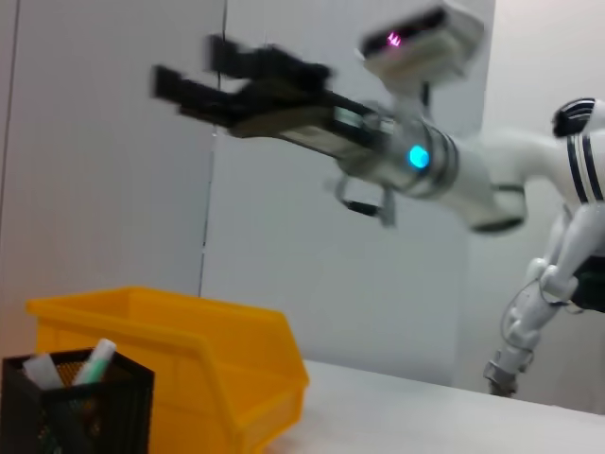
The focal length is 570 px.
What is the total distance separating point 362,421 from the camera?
61.9 centimetres

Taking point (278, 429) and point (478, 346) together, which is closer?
point (278, 429)

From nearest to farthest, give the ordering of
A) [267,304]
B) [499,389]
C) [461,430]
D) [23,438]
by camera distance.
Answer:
[23,438]
[461,430]
[267,304]
[499,389]

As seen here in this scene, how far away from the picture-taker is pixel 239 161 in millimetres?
885

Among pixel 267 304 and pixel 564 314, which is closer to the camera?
pixel 267 304

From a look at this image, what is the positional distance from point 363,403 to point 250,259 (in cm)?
30.3

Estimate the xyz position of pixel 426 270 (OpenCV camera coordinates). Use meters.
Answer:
(0.187, 0.058, 0.826)

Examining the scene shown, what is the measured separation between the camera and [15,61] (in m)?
0.524

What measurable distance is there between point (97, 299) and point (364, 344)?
0.420 metres

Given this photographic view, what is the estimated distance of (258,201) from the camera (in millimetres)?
882

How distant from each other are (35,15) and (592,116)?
5.642 feet

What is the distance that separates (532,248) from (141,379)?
87.77 inches

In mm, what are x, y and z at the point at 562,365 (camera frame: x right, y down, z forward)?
(1049, 537, 2288)

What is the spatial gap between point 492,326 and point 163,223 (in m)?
1.921

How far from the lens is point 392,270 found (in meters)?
0.837

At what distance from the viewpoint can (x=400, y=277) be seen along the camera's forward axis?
835mm

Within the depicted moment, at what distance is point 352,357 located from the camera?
0.853 meters

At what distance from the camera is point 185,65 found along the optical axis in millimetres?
794

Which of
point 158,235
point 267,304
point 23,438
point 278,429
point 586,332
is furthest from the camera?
point 586,332

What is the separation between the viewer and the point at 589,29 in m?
2.175

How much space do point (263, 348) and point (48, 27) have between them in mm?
370

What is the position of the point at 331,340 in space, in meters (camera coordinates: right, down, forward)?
(0.053, 0.167, 0.860)

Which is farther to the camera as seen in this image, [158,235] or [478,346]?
[478,346]
